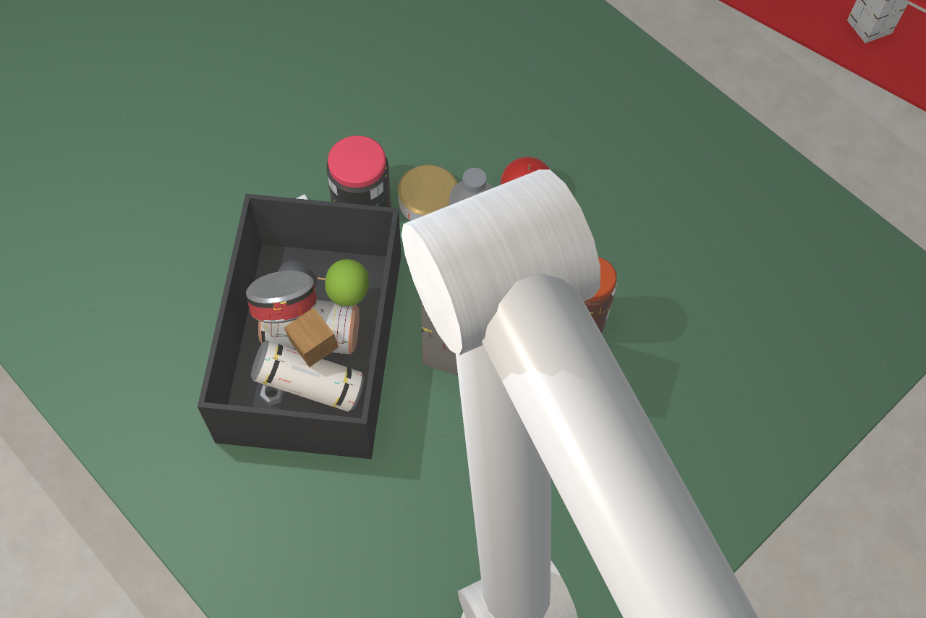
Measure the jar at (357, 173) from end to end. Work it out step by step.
True size ≈ 9.2 cm
Endpoints: (355, 135), (359, 204)
Apparent size = √((359 - 355)² + (204 - 135)²) = 69 px
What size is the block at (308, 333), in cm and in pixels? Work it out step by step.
True size ≈ 5.7 cm
Endpoints: (298, 318), (324, 356)
Apparent size = √((324 - 298)² + (356 - 318)²) = 46 px
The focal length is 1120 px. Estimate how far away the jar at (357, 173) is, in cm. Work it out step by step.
Depth = focal length · true size / apparent size = 1120 · 9.2 / 69 = 149.3 cm
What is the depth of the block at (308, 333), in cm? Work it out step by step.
Depth = focal length · true size / apparent size = 1120 · 5.7 / 46 = 138.8 cm
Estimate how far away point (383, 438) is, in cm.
142.9
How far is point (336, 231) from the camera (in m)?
1.502
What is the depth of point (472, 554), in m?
1.363
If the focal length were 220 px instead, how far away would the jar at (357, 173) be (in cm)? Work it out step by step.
Depth = focal length · true size / apparent size = 220 · 9.2 / 69 = 29.3 cm
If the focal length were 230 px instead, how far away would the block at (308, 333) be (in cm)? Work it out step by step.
Depth = focal length · true size / apparent size = 230 · 5.7 / 46 = 28.5 cm
